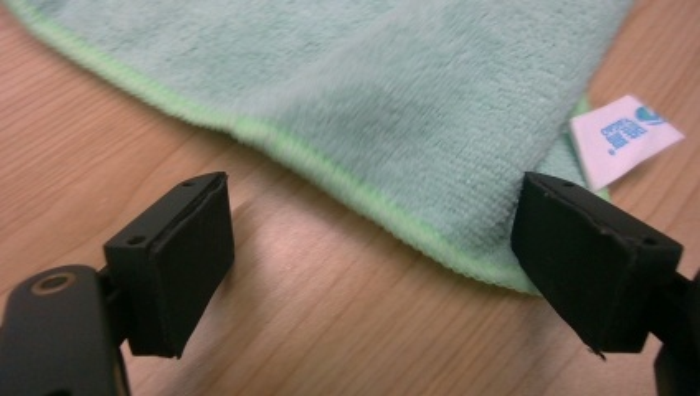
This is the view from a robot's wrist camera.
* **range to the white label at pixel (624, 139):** 105 mm
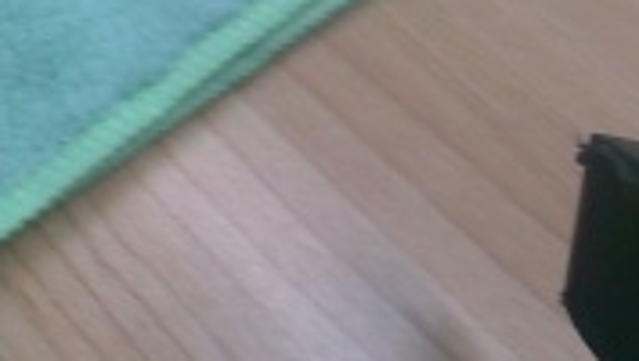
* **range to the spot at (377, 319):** 134 mm
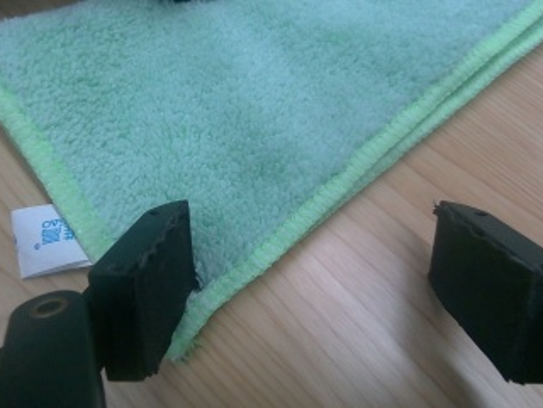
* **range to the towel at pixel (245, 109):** 114 mm
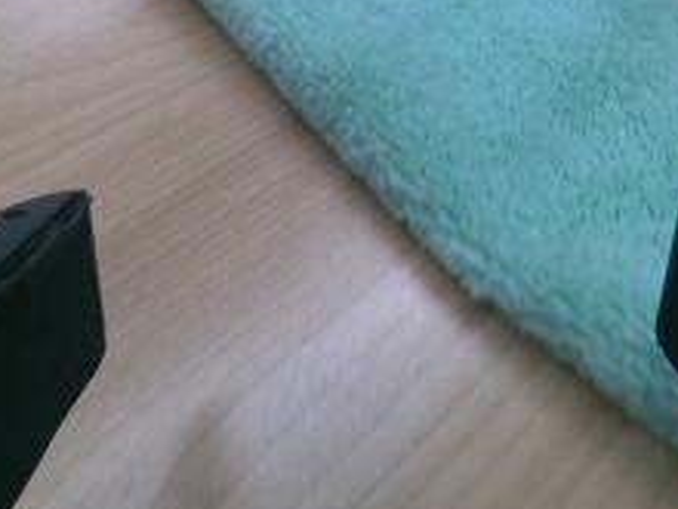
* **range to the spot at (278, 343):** 143 mm
